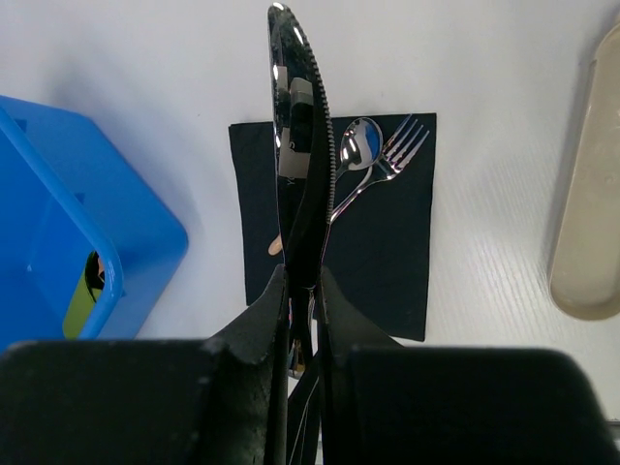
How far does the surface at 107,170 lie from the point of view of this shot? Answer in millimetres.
426mm
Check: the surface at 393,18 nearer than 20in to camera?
yes
